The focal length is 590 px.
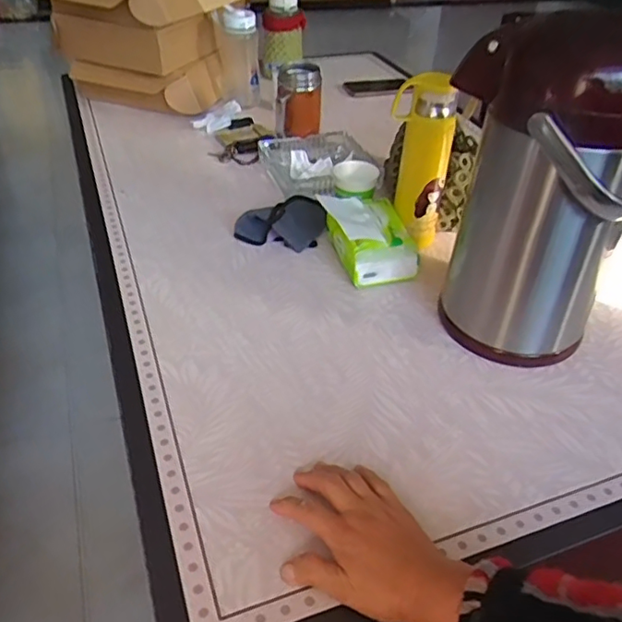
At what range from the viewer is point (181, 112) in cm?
134.1

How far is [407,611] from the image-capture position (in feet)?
1.496

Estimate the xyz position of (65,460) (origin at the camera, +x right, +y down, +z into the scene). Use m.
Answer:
(-0.513, 0.312, 1.231)

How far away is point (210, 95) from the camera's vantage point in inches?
55.97

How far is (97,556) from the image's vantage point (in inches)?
41.56

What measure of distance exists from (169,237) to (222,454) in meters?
0.455

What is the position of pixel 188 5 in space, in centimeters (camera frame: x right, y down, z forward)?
(-26.7, -66.5, 128.4)

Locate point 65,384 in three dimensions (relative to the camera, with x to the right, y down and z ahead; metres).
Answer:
(-0.584, 0.175, 1.403)

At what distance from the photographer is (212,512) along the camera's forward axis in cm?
55.5

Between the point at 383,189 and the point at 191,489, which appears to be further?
the point at 383,189

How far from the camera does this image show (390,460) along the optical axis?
0.608 metres

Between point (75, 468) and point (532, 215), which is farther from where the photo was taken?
point (75, 468)

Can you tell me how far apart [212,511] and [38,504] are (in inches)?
30.42

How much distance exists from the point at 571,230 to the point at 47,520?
1.047 m

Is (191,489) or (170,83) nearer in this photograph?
(191,489)

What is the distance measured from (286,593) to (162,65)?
1156mm

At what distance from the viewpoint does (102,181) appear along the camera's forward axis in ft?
3.586

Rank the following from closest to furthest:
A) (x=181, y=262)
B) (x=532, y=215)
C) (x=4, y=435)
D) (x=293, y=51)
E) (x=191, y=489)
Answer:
1. (x=191, y=489)
2. (x=532, y=215)
3. (x=181, y=262)
4. (x=4, y=435)
5. (x=293, y=51)

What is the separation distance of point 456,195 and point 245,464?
0.590 m

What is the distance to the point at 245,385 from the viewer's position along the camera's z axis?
0.694 meters

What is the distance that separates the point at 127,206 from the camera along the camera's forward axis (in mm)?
1024

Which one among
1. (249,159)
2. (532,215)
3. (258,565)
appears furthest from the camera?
(249,159)

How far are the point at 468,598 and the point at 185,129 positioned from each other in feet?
3.692
